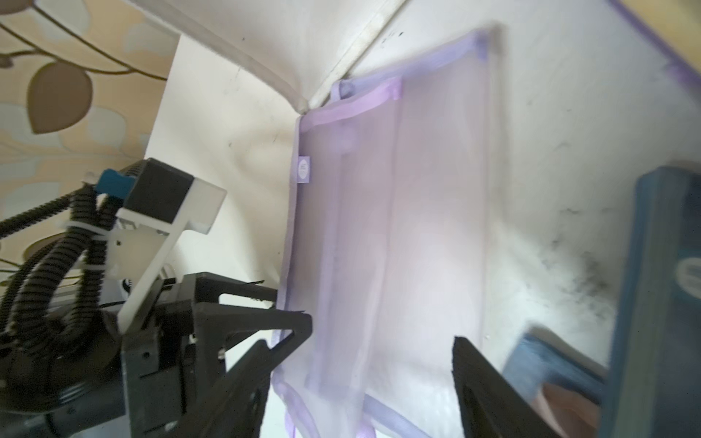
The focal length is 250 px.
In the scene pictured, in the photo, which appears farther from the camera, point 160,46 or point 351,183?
point 160,46

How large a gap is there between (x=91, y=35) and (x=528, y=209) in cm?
56.4

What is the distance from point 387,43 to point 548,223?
160 millimetres

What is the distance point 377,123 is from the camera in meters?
0.192

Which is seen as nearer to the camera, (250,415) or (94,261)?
(250,415)

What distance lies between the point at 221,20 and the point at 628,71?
0.225 metres

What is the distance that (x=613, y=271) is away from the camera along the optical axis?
0.127 metres

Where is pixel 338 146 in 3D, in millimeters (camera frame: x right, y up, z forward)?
(-15, 55, 211)

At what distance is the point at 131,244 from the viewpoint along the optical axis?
0.467 ft

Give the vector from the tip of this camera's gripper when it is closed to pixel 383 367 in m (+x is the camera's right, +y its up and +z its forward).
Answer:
(0.021, -0.060, 0.095)

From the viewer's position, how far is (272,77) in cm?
19.0

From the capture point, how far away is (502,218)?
151 millimetres

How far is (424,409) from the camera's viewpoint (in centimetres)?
17.7

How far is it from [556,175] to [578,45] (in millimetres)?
65

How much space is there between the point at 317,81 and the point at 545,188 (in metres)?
0.187

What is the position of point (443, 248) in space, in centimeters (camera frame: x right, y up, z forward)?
(5.9, -2.1, 16.8)

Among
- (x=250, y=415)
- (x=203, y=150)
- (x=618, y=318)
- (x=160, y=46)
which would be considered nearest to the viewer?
(x=250, y=415)

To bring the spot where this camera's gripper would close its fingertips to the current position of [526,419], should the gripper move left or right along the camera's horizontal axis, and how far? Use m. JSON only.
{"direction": "right", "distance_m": 0.042}

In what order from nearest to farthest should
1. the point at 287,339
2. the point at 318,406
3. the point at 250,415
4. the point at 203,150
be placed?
the point at 250,415 < the point at 287,339 < the point at 318,406 < the point at 203,150

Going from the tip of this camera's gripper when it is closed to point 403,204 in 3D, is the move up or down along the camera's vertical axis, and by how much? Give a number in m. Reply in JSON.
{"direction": "up", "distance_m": 0.058}

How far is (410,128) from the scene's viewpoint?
0.177m

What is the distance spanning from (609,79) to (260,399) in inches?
8.35

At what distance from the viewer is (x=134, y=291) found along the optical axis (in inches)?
5.57

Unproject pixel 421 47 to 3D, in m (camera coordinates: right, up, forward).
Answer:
(0.046, 0.110, 0.173)

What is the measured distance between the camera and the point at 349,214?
0.205 m

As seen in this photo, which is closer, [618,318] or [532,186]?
[618,318]

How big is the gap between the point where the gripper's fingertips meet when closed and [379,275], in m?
0.096
